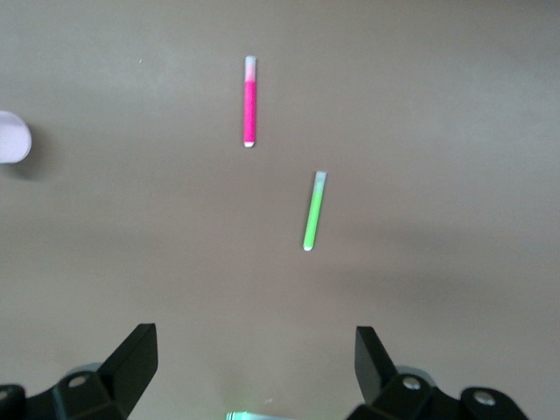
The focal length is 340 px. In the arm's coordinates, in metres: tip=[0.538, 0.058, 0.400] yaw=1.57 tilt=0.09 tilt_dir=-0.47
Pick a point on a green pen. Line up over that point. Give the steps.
Green pen: pixel (321, 175)
Spot straight below the gripper: (282, 200)
Offset right in the picture: about 0.063 m
Offset up in the picture: about 0.041 m
Picture right, in the arm's axes = (cos(yaw), sin(yaw)) = (cos(1.57), sin(1.57)) = (0.001, 1.000)
Picture up, in the arm's axes = (-sin(yaw), cos(yaw)) = (-1.000, 0.001)
Move = offset right * picture right + offset up * picture up = 0.063 * (0.001, 1.000) + 0.041 * (-1.000, 0.001) = (-0.041, 0.063) m
Target = tip + move = (0.538, 0.058) + (-0.041, 0.063) = (0.497, 0.121) m
Length of the move = sqrt((-0.041)^2 + 0.063^2) = 0.075 m
Lined up to begin with (within 0.02 m)? 0.075 >= 0.02, so no
